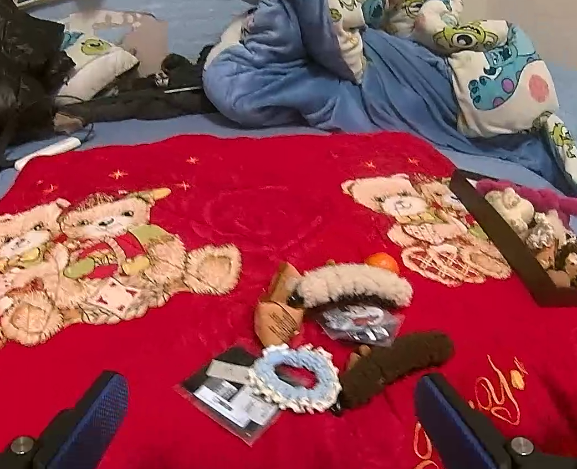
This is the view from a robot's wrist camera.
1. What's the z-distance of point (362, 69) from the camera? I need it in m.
0.825 m
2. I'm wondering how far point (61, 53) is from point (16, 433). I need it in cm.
112.0 cm
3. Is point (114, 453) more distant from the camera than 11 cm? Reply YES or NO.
YES
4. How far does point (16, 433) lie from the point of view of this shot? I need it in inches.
6.2 in
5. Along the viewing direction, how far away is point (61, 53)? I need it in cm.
80.4 cm
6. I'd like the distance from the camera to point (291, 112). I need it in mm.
810 mm
